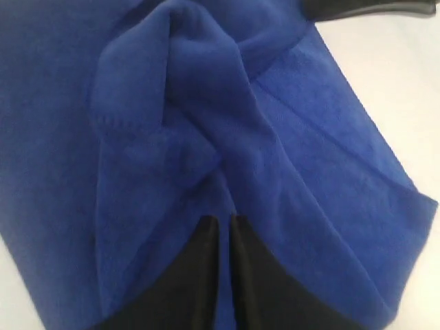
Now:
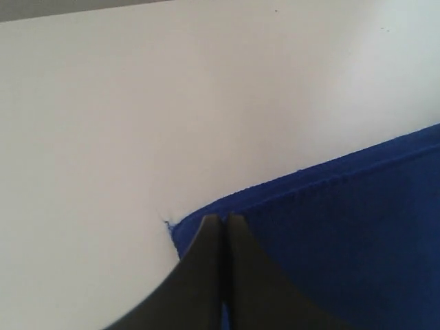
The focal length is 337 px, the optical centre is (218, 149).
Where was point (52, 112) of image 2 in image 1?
out of view
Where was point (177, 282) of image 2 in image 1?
on the gripper
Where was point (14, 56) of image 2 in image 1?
out of view
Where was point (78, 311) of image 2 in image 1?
out of view
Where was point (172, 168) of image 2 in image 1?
out of view
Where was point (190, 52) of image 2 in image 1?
out of view
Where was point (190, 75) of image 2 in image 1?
out of view
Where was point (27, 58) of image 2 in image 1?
out of view
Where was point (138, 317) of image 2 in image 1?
on the gripper
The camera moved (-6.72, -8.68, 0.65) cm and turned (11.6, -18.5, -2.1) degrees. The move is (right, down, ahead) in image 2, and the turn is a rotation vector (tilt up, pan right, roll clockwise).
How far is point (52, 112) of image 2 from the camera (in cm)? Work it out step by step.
Match in image 1: out of view, so can't triangulate
Depth by eye ~ 30.1 cm
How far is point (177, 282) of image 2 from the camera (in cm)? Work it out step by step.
Match in image 1: it moves with the camera, so can't triangulate
Depth by eye ~ 7.6 cm
